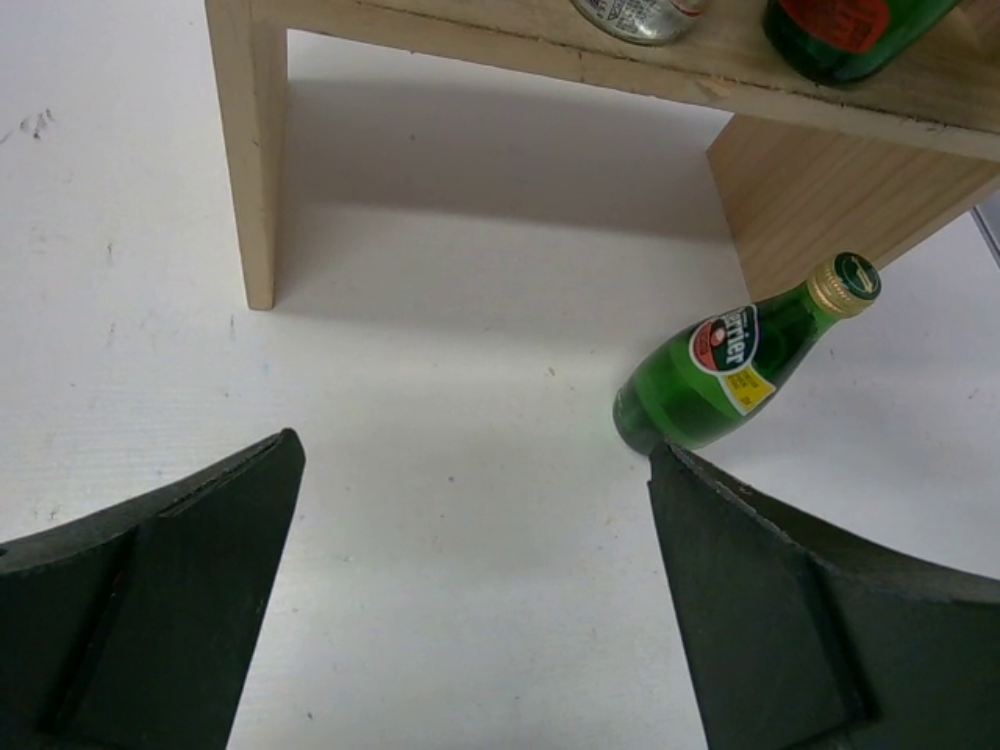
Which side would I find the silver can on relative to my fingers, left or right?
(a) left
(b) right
(b)
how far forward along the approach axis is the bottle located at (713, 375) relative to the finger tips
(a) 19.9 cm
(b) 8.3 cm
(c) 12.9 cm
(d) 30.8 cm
(c)
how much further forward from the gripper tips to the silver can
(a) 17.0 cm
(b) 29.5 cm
(a)
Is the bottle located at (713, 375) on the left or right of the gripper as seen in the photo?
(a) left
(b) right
(b)
